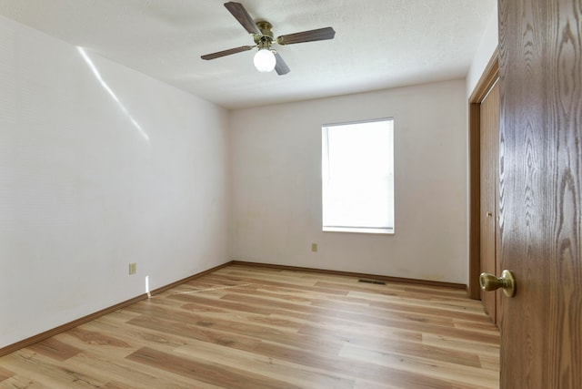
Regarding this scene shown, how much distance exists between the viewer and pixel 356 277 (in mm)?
3717

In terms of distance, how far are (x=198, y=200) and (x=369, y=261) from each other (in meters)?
2.42

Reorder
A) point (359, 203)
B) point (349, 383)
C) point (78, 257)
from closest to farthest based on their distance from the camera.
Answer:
point (349, 383) < point (78, 257) < point (359, 203)

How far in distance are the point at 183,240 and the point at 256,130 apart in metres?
1.92

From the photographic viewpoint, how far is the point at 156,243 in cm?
323

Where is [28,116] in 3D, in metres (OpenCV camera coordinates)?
(-2.01, -0.60, 2.16)

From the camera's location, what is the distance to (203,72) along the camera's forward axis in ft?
9.92

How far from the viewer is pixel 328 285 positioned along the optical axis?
11.2ft

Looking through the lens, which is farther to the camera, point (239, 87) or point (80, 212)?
point (239, 87)

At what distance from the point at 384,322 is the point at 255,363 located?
1187 mm

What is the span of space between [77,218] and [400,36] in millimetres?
3148

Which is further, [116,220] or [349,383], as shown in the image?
[116,220]

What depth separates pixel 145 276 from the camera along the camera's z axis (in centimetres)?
308

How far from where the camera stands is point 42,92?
2248 millimetres

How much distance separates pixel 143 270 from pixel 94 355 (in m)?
1.14

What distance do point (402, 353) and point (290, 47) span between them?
2.58 m

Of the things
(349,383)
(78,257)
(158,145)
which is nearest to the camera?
(349,383)

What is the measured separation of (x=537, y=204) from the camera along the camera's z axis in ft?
1.93

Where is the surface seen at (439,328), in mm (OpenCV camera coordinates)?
(1223, 1100, 2328)

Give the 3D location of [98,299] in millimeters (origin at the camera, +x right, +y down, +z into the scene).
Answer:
(-1788, 972, 2631)

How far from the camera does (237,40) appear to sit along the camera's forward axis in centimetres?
238

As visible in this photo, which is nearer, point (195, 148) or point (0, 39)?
point (0, 39)

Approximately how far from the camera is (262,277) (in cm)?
380
